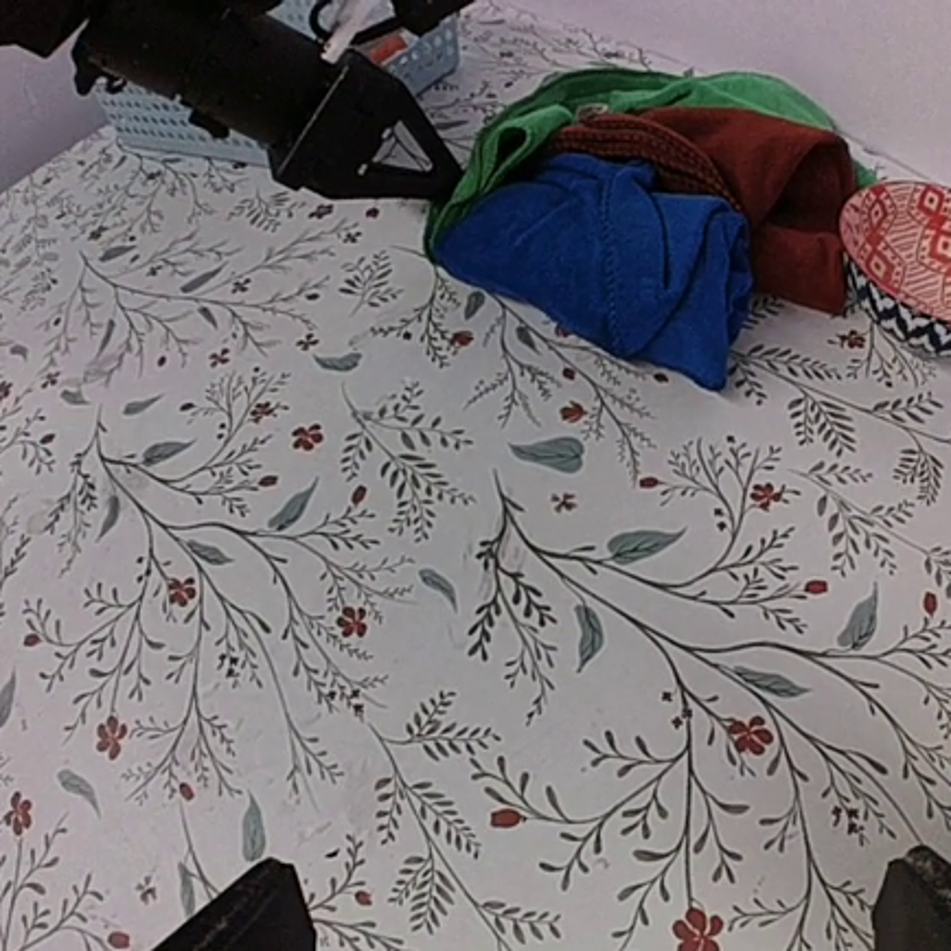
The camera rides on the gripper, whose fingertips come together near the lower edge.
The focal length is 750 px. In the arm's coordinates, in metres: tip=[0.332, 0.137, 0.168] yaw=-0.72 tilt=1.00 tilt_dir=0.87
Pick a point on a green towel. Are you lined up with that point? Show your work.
Green towel: at (509, 141)
Where the gripper would land if it went straight down: (605, 924)
Error right in the image ≈ -0.038 m
Error up in the image ≈ 0.343 m
Image right, in the arm's axes = (cos(yaw), sin(yaw)) = (cos(-0.72), sin(-0.72)) = (0.752, -0.659)
Image up, in the arm's axes = (-sin(yaw), cos(yaw)) = (0.659, 0.752)
Move = error right × image right + error up × image up = -0.038 × (0.752, -0.659) + 0.343 × (0.659, 0.752) = (0.197, 0.283) m
Target = tip + move = (0.332, 0.137) + (0.197, 0.283) = (0.529, 0.420) m
Length of the move = √(0.197² + 0.283²) = 0.345 m
Lined up (within 0.02 m)? 0.345 ≥ 0.02, so no
